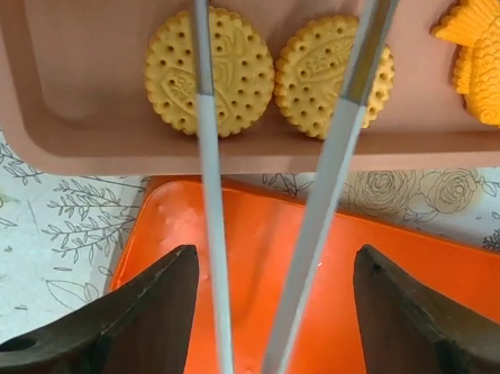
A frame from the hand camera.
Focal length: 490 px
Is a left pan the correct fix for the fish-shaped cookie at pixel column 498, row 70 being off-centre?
no
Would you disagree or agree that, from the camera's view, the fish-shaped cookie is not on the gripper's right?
disagree
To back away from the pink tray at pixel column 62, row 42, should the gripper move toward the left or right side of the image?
right
